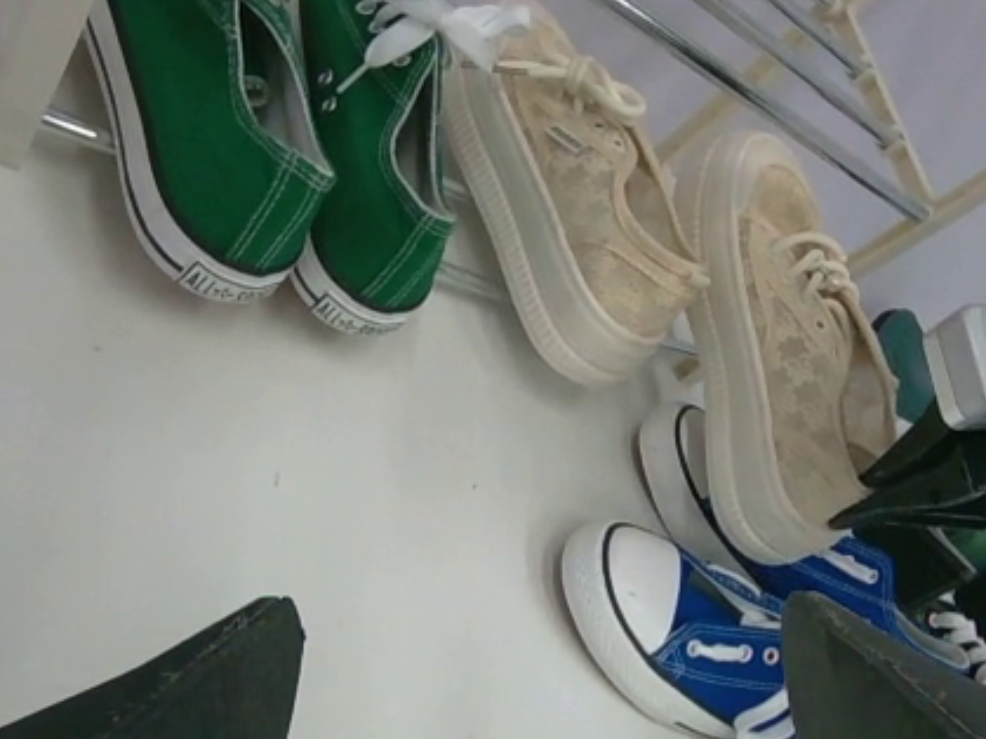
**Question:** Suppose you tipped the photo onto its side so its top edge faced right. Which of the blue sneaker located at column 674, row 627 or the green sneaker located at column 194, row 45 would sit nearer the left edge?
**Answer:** the blue sneaker

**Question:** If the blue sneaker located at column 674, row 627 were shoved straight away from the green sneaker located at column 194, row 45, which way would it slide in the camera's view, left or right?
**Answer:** right

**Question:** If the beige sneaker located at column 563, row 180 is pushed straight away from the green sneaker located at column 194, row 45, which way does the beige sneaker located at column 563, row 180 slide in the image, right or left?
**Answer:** right

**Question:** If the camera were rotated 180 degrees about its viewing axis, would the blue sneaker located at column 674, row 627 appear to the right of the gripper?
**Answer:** no

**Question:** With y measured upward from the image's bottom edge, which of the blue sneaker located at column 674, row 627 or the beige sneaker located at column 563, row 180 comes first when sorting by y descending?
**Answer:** the beige sneaker

